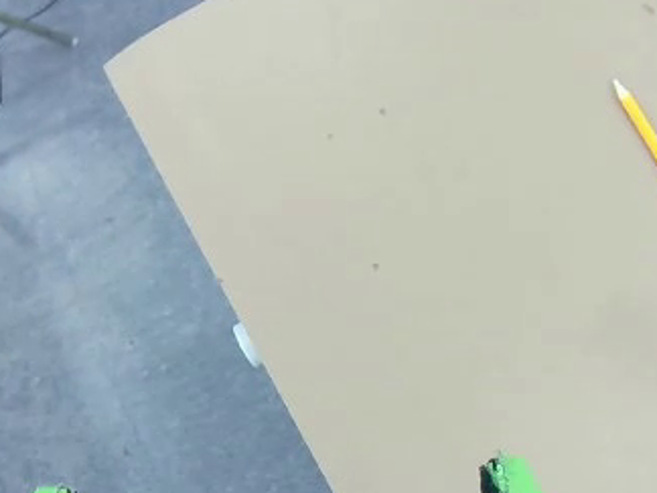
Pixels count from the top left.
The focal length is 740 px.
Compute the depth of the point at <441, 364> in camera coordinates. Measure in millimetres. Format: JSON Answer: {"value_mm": 361}
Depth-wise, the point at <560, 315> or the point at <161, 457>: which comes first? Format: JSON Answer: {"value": "point at <560, 315>"}
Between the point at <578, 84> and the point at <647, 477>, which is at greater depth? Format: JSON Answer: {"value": "point at <578, 84>"}
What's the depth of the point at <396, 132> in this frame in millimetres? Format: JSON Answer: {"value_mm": 415}
